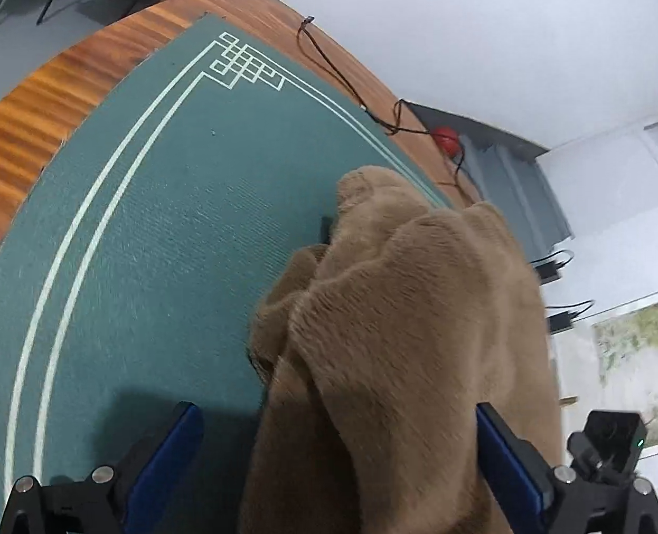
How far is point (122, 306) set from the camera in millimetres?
100

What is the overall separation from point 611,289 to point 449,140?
1239mm

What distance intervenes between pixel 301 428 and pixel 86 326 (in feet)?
0.27

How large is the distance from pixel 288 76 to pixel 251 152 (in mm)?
119

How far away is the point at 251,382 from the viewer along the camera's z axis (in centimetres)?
12.6

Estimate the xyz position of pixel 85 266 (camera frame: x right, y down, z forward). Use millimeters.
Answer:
(-88, -4, 95)

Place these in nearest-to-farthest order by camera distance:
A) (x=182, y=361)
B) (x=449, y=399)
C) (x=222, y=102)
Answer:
1. (x=449, y=399)
2. (x=182, y=361)
3. (x=222, y=102)

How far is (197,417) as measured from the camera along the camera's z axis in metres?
0.10

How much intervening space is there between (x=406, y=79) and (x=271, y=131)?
1.78 meters

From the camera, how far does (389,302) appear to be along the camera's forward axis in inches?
3.85

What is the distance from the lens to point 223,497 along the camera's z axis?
0.311 ft

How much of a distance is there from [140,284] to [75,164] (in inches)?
2.48

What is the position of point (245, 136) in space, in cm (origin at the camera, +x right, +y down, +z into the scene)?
(-4.9, -7.9, 18.0)

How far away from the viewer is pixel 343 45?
143.6cm

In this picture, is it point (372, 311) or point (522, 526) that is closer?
point (522, 526)

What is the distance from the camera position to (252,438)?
0.377 ft

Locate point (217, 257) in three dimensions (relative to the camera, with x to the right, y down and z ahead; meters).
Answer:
(-0.049, -0.005, 0.138)

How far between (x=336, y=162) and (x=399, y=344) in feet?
0.59

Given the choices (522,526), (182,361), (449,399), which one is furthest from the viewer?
(182,361)

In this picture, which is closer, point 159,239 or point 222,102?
point 159,239

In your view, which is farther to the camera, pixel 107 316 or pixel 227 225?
pixel 227 225

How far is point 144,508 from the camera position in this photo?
54 mm

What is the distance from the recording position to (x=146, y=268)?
0.368ft
